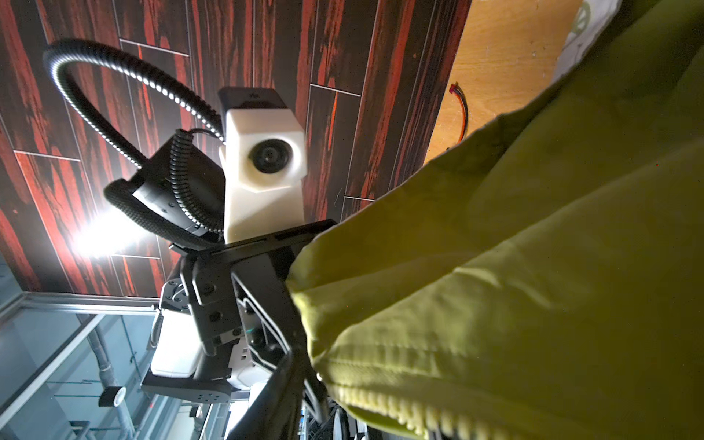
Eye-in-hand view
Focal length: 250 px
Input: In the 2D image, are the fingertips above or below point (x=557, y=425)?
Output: above
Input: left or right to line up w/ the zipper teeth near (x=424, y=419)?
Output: right
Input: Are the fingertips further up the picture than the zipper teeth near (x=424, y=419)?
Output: yes
